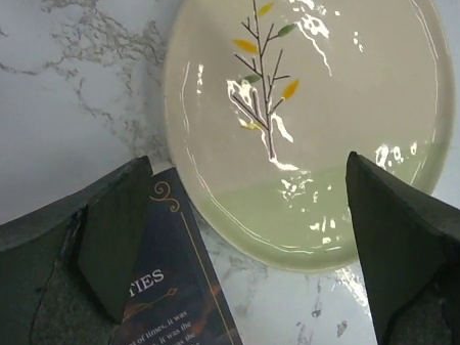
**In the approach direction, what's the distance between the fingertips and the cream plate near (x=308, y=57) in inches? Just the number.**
4.0

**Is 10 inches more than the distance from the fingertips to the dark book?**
yes

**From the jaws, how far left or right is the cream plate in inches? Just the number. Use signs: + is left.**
-1.4

